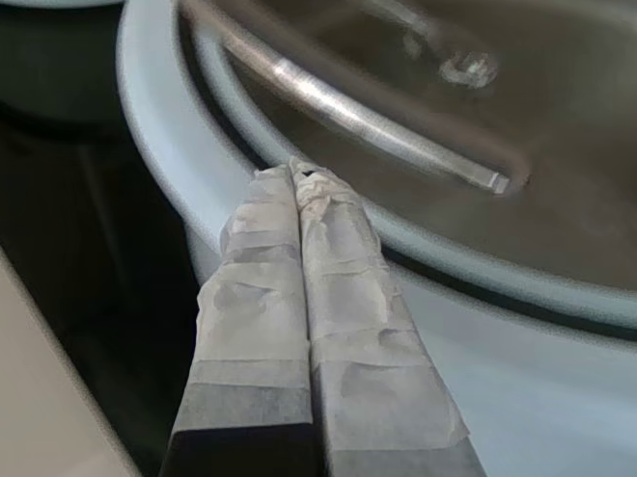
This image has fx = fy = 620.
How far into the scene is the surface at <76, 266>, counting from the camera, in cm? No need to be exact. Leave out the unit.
29
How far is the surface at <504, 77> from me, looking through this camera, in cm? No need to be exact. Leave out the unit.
36
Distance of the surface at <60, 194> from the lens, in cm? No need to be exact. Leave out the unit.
31
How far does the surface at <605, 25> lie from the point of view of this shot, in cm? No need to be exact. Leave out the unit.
36
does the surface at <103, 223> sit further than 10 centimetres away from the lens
yep
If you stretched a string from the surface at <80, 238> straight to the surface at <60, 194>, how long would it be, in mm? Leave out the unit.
34
